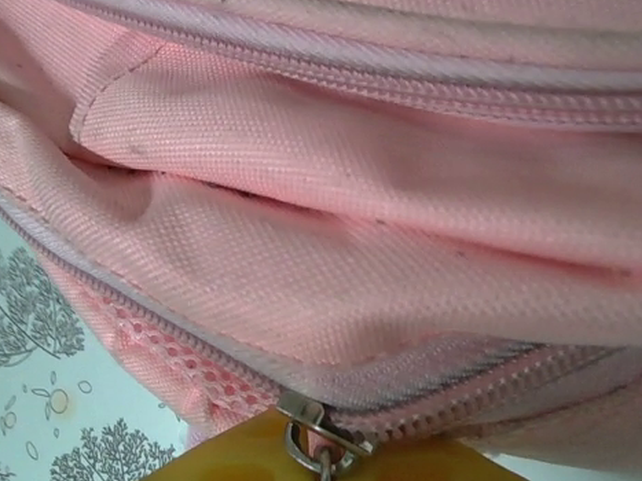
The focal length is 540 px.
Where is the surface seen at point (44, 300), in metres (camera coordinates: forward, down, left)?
(0.219, 0.025, 0.114)

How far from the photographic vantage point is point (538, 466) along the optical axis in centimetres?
15.2

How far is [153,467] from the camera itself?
7.52 inches

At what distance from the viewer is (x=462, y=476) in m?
0.067

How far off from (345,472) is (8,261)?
0.211m

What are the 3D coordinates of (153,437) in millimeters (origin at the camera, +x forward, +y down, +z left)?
(193, 71, 60)

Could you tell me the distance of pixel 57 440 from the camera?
20.6 cm

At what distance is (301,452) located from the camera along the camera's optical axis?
0.239ft

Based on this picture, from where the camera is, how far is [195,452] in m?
0.074

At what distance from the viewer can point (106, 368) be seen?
204 millimetres

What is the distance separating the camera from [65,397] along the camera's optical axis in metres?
0.208

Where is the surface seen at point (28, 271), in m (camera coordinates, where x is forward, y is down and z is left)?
(0.223, 0.013, 0.123)

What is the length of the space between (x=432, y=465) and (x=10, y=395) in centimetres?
20.6

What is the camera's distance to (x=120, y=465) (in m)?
0.196
